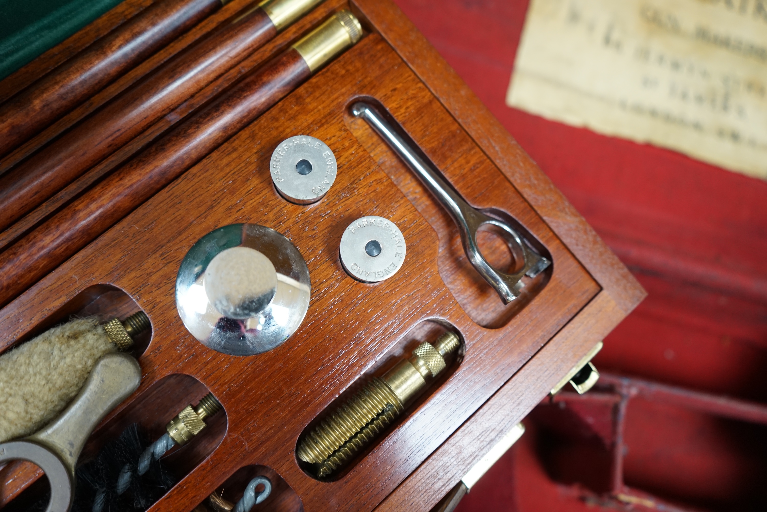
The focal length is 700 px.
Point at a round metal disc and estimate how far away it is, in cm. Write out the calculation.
Location: (243, 288)
Endpoints: (177, 307), (307, 270)
Apparent size = √((307 - 177)² + (307 - 270)²) = 135 px
Physical size ≈ 4.6 cm
Depth = focal length × physical size / apparent size = 700 × 4.6 / 135 = 23.9 cm
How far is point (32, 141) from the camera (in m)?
0.245
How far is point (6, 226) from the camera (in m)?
0.236
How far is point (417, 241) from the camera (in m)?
0.262
